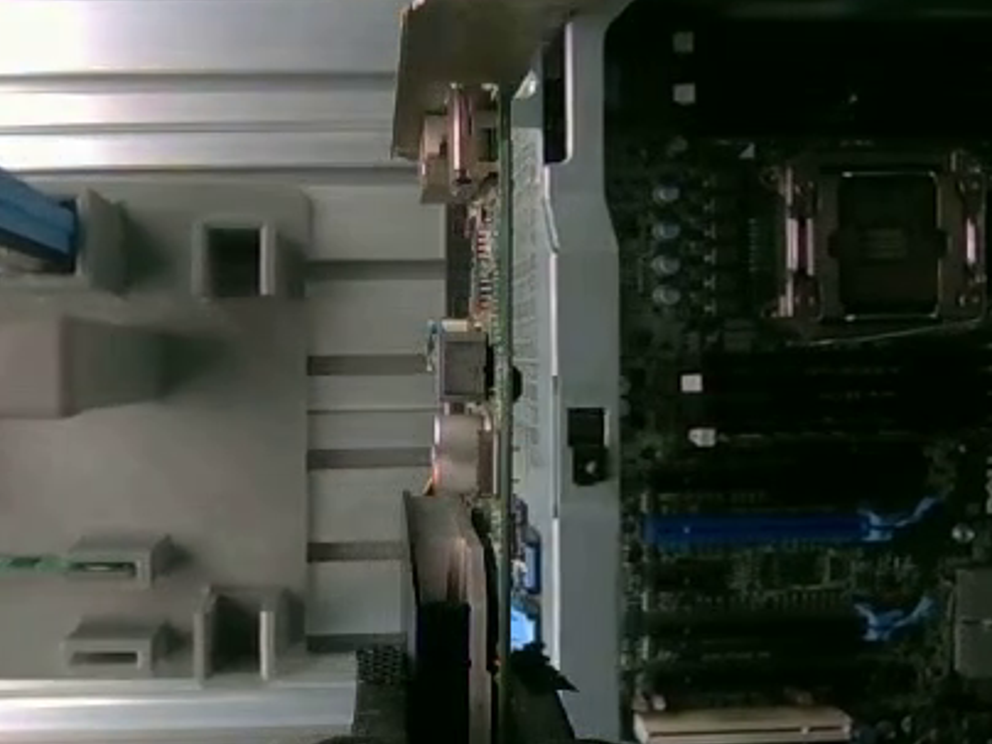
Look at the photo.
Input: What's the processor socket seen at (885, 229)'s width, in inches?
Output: about 3 in
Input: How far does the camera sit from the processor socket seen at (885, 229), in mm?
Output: about 396 mm
